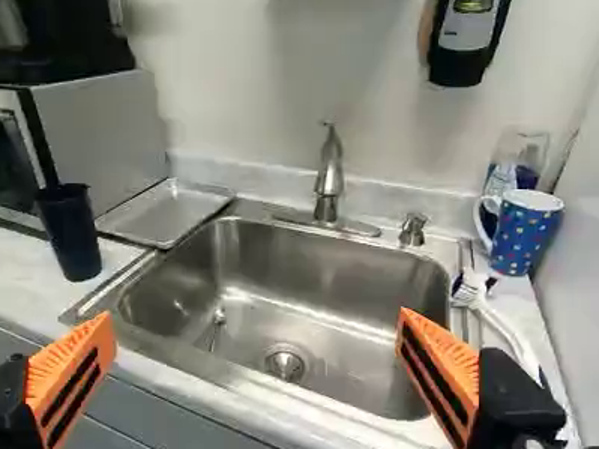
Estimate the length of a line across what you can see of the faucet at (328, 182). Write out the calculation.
Physical size ≈ 21.4 cm
Endpoints: (326, 224), (332, 124)
Size in pixels = sqrt((332 - 326)^2 + (224 - 124)^2) = 100 px
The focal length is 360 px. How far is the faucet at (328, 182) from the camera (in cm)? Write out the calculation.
Distance from the camera = focal length * physical size / size in pixels = 360 * 21.4 / 100 = 77.0 cm
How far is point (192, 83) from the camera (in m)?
0.92
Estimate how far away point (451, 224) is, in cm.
78.7
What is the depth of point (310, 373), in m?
0.73
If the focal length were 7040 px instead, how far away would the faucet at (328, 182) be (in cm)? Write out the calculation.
Distance from the camera = focal length * physical size / size in pixels = 7040 * 21.4 / 100 = 1506.6 cm
